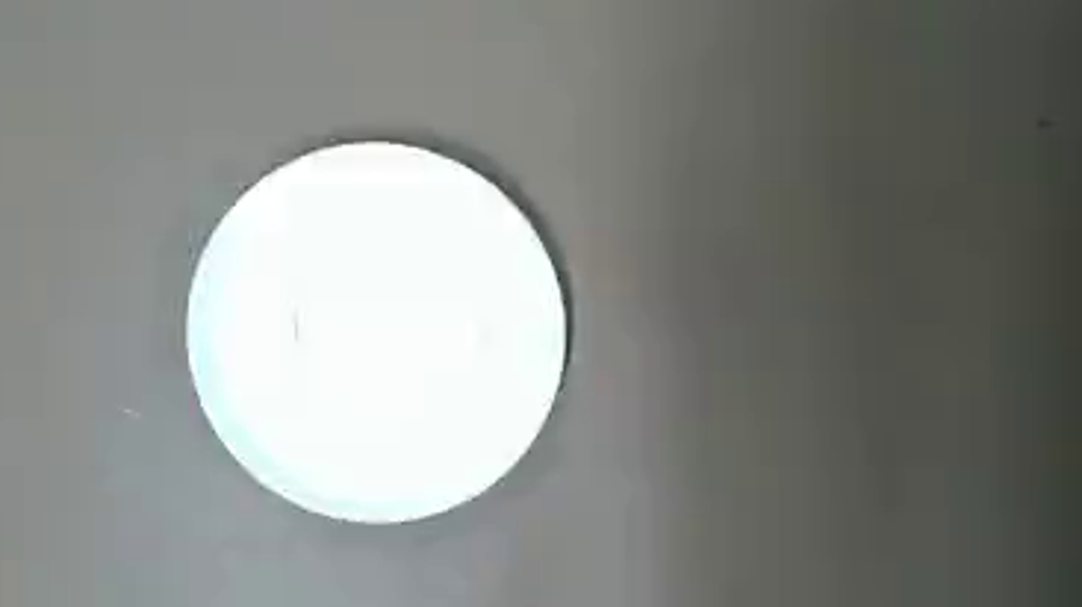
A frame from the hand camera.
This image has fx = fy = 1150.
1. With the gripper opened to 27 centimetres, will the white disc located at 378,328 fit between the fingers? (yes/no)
Yes.
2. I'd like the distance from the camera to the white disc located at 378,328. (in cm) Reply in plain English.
The estimated depth of the white disc located at 378,328 from the camera is 57.0 centimetres.
